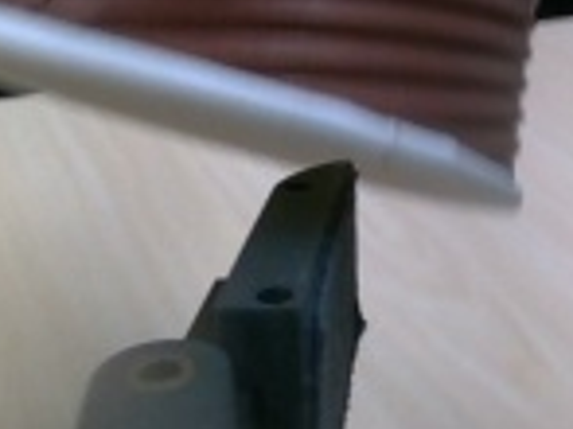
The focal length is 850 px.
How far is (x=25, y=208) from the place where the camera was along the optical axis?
39.4cm

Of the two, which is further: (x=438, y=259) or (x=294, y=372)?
(x=438, y=259)

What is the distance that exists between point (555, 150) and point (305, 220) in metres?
0.394

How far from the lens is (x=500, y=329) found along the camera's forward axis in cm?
33.3

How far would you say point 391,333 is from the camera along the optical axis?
1.083ft

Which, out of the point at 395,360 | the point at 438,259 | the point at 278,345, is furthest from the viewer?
the point at 438,259

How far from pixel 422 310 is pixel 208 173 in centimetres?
13.6

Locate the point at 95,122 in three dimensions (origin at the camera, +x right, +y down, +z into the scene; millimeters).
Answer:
(-97, -48, 461)

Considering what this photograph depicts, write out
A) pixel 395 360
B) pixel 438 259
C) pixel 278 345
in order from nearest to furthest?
pixel 278 345 → pixel 395 360 → pixel 438 259

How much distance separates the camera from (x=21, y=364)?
1.031ft

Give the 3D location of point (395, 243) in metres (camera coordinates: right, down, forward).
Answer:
(0.050, 0.013, 0.381)

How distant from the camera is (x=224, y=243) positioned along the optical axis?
1.238 ft

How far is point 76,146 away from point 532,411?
0.852 feet

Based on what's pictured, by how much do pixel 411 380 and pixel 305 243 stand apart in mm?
233

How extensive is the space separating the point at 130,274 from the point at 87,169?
85 millimetres

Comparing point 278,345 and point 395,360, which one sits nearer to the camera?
point 278,345

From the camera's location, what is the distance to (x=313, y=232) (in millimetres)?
91

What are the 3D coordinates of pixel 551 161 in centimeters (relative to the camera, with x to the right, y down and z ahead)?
(14.4, -2.9, 44.6)

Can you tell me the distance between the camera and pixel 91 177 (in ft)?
1.371

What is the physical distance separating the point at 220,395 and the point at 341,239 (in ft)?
0.095

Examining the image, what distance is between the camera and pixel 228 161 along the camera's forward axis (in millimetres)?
433

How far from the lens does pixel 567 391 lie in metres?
0.305
